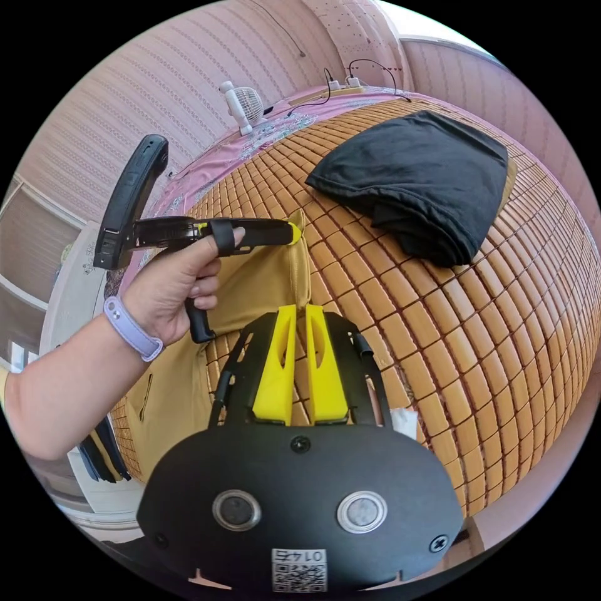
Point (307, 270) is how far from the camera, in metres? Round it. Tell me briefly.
In this image, the depth of point (307, 270) is roughly 0.20 m.
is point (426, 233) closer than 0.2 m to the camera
yep
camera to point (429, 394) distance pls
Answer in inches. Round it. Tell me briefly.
From the lens, point (429, 394) is about 5 in away.
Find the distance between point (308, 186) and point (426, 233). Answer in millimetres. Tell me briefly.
The real-world distance between point (308, 186) and point (426, 233) is approximately 213 mm.
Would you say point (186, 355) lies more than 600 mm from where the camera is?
nope
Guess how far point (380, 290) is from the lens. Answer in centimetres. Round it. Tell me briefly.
Seen from the camera, point (380, 290) lies at a depth of 16 cm.
